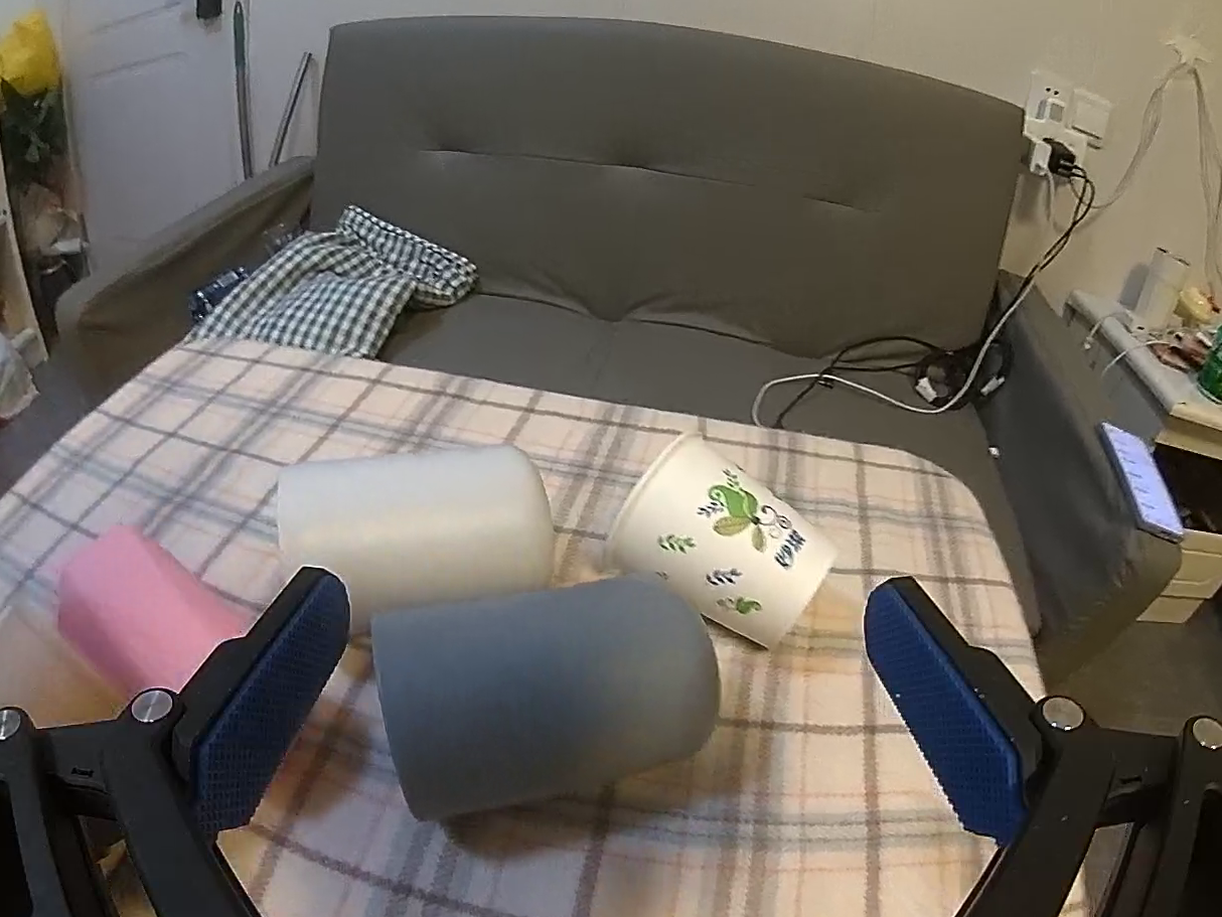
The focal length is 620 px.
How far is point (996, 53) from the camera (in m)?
0.726
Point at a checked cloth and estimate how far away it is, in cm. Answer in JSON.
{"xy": [780, 876], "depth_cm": 16.1}
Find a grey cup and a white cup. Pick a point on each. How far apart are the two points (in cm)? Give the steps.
Grey cup: pixel (517, 699), depth ≈ 15.6 cm
White cup: pixel (702, 526), depth ≈ 23.3 cm
Difference across the image ≈ 6.9 cm
Depth difference = 23.3 - 15.6 = 7.7 cm
Distance = √(difference across the image² + depth difference²) = √(6.9² + 7.7²) = 10.3 cm
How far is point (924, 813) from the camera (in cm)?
17.8
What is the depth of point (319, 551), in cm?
19.7
